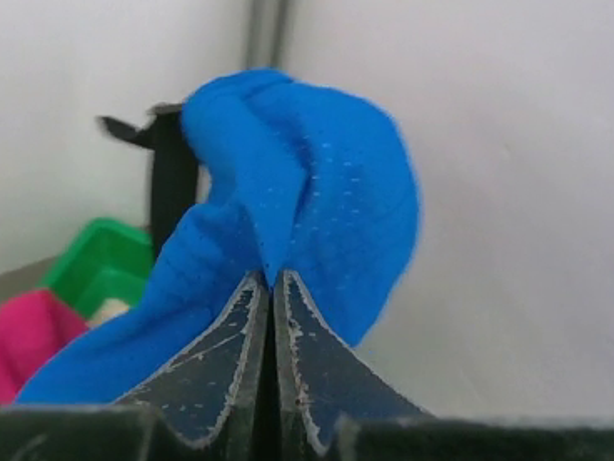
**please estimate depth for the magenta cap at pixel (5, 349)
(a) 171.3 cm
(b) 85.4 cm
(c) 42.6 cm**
(c)

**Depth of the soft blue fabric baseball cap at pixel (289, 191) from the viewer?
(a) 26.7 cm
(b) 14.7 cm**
(b)

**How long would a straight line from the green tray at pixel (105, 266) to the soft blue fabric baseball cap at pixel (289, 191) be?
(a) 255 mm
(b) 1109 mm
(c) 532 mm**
(c)

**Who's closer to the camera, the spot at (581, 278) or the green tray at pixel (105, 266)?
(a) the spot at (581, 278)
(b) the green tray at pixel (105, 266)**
(a)

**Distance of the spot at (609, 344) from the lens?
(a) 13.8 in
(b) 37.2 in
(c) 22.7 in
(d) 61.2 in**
(a)

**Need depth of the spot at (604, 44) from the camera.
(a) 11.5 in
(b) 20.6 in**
(a)

